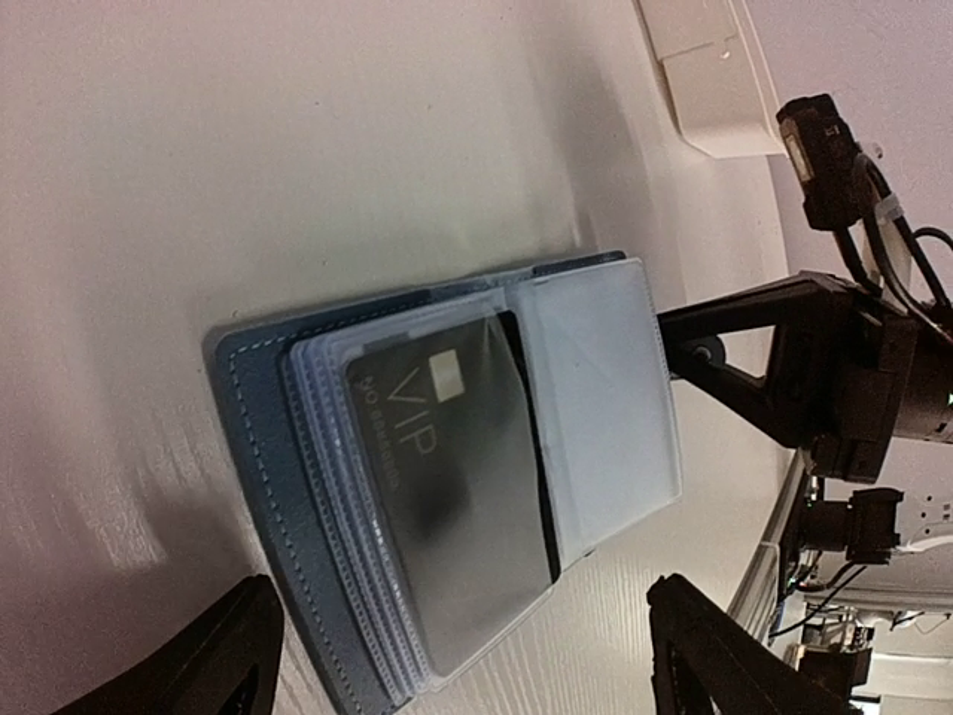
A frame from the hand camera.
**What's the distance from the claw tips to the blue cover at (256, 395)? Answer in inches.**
2.4 in.

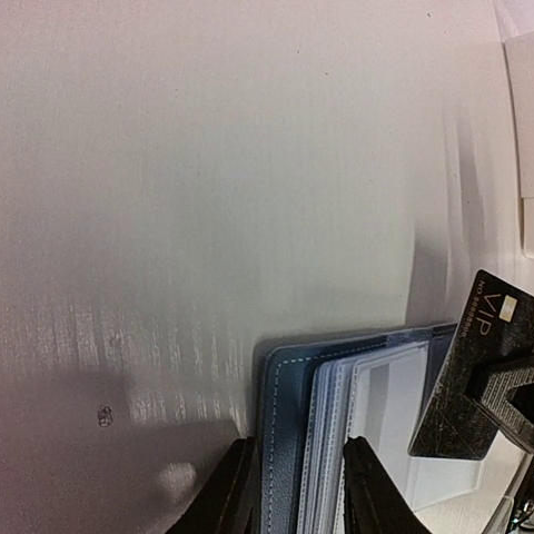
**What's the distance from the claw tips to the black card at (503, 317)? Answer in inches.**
4.4 in.

